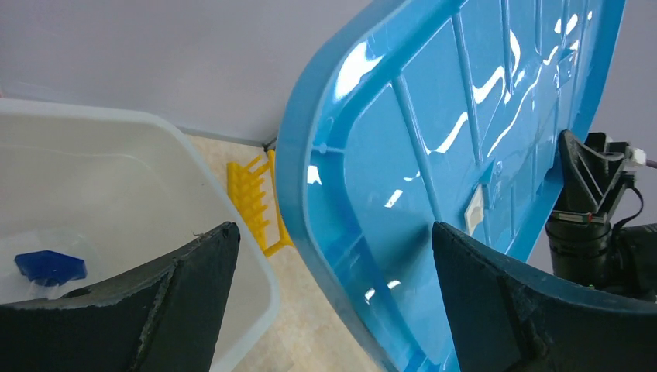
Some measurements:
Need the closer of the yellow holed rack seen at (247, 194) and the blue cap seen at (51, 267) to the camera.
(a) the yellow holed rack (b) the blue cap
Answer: b
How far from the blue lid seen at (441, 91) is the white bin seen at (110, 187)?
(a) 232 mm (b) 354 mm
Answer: b
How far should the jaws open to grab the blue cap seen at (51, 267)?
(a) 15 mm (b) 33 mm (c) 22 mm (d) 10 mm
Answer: b
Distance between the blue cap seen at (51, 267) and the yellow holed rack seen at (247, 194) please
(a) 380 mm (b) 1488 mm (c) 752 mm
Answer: a
